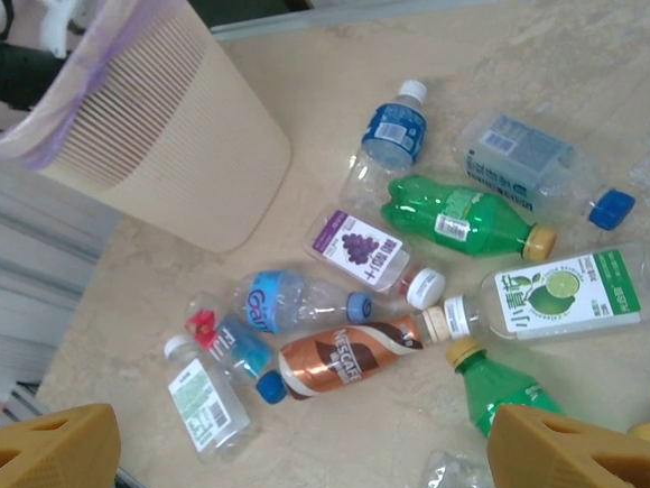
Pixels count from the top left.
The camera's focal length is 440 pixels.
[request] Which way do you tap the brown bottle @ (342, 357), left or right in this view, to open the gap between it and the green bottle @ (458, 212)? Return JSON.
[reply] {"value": "left"}
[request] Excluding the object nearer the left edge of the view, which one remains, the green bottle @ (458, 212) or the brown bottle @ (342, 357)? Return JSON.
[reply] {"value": "the green bottle"}
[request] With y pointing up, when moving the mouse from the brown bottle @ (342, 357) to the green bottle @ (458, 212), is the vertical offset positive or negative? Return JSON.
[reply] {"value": "positive"}
